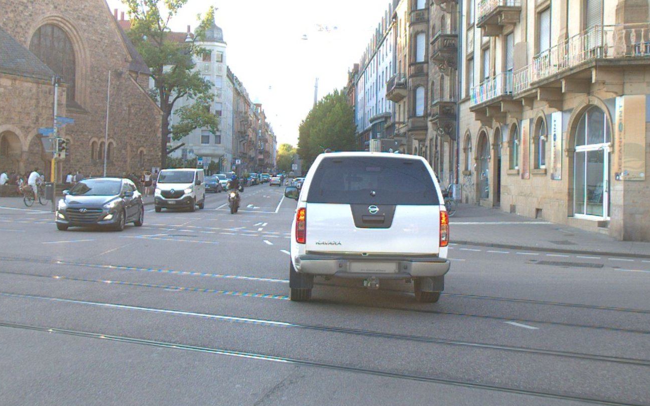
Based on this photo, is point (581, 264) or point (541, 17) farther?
point (541, 17)

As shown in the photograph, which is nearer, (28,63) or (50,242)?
(50,242)

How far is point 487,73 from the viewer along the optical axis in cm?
3950

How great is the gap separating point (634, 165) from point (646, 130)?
3.11ft

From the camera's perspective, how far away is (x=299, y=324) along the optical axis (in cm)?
861

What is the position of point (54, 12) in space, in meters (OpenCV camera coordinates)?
(-20.28, -13.62, 60.30)

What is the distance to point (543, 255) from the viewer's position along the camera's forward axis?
1945cm

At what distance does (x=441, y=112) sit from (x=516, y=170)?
13472 mm

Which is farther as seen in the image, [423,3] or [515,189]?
[423,3]

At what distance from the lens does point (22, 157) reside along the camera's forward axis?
48.1m

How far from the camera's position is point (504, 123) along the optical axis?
34797 mm

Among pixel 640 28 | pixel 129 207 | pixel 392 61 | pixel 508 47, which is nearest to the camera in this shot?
pixel 640 28

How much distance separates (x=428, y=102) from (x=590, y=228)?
32.0 metres

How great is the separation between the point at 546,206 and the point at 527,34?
7025 millimetres

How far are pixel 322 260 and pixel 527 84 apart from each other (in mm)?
25034

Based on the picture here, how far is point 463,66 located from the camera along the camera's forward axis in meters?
44.6

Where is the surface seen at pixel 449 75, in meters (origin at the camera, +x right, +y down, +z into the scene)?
(7.45, -7.27, 48.03)

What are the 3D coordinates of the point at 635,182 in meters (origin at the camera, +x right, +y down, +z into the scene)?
(8.42, -0.52, 22.01)

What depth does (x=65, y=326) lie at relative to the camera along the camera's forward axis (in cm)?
831

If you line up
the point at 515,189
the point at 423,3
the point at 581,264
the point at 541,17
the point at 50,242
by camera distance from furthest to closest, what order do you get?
the point at 423,3 > the point at 515,189 > the point at 541,17 > the point at 50,242 > the point at 581,264

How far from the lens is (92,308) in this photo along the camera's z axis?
9.41 m

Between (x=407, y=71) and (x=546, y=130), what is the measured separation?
117 feet

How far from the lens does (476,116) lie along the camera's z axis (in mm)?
37288
